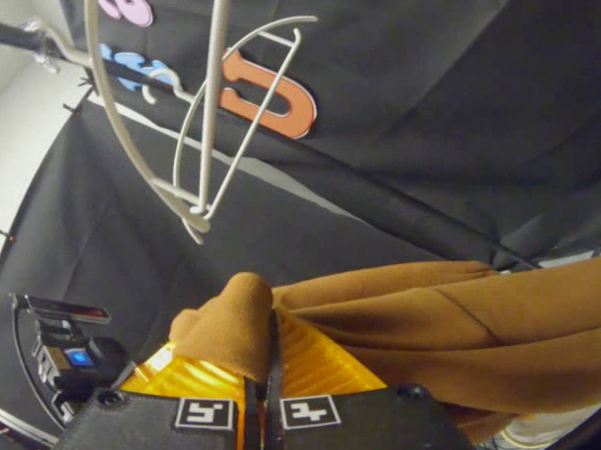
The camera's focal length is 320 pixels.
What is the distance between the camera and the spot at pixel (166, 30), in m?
0.623
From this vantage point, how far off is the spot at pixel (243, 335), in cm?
10.6
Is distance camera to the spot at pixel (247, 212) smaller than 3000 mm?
yes
